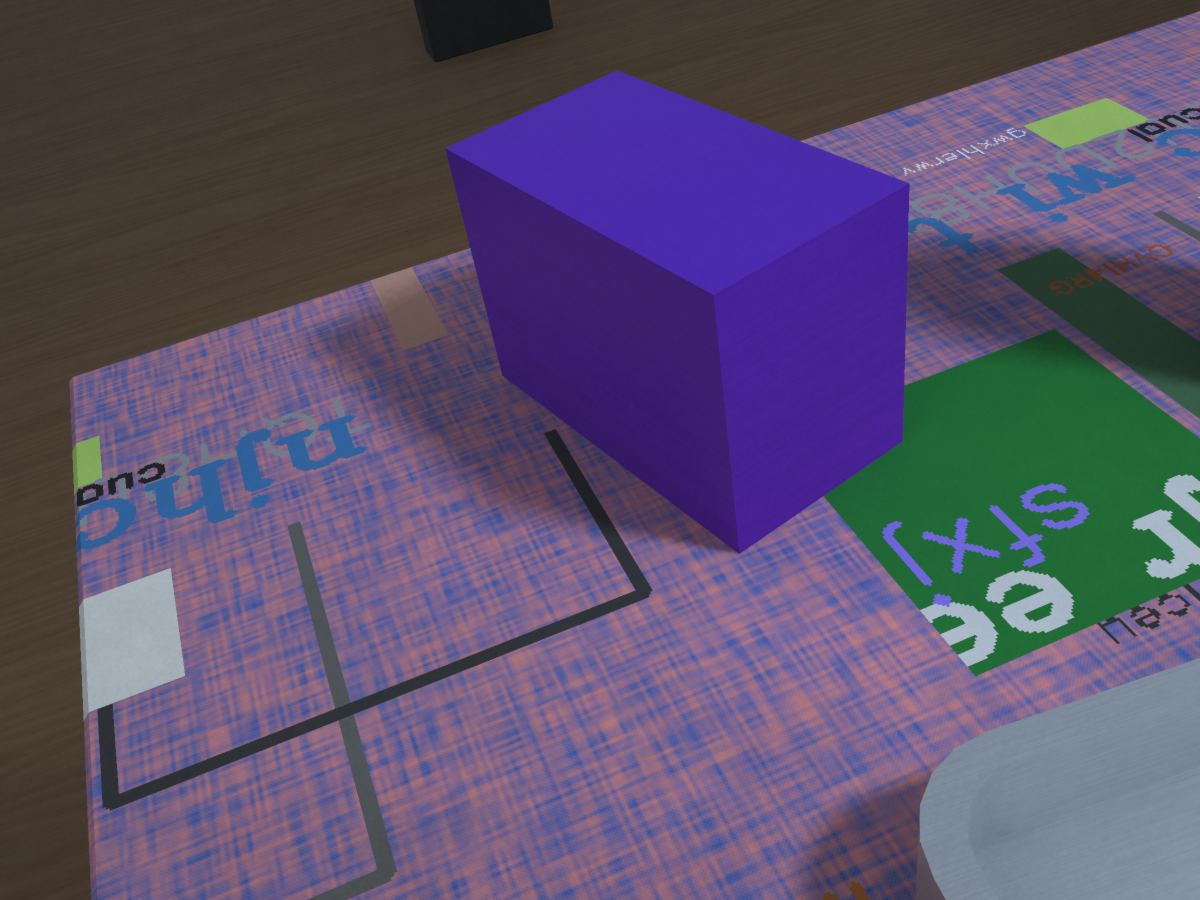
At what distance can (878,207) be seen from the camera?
0.247 m

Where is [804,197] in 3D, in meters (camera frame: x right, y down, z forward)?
(0.044, -0.054, 0.251)

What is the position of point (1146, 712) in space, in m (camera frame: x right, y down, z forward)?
(0.092, 0.044, 0.198)

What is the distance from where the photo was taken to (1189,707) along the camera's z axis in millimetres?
199

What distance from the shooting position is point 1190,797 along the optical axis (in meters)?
0.209

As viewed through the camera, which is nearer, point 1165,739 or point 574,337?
point 1165,739

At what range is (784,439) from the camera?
0.867ft

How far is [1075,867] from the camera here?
0.202 metres

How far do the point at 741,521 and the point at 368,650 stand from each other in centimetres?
9.0

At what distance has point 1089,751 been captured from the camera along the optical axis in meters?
0.199

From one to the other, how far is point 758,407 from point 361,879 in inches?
4.91

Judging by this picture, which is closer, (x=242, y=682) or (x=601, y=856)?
(x=601, y=856)

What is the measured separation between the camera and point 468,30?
2.641m

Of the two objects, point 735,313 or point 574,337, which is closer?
point 735,313

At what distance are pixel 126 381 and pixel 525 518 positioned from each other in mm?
156

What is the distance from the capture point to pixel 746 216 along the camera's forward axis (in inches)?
9.80

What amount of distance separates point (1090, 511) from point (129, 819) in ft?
0.723
